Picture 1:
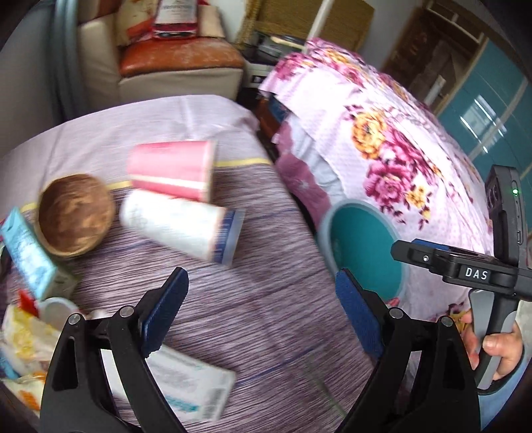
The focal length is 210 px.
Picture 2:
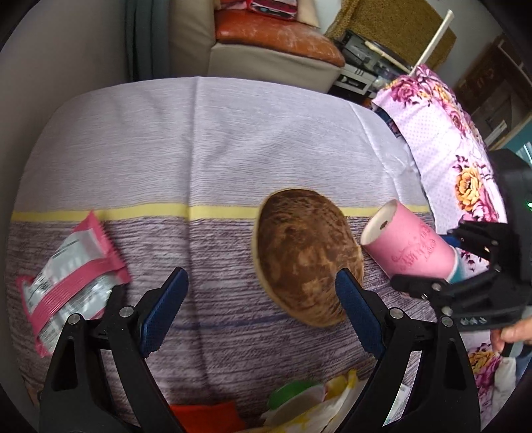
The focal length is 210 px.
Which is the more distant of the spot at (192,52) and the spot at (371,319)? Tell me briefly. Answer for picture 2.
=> The spot at (192,52) is the more distant one.
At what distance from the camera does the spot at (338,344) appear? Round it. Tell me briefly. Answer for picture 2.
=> Approximately 15 cm.
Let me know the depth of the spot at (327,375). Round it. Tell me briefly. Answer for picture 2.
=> Its depth is about 13 cm.
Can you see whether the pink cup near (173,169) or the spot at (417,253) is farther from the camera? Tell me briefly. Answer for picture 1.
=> The pink cup near (173,169), by depth.
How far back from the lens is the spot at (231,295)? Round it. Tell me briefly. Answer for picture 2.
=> 14 cm from the camera.
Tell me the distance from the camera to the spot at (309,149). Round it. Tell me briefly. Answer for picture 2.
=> 22 cm or so.
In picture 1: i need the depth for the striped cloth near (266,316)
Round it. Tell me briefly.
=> It's about 19 cm away.
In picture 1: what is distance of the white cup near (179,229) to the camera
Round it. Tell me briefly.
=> 16 cm, roughly.
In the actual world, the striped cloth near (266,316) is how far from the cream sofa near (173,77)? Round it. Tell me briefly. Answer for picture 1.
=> About 101 cm.
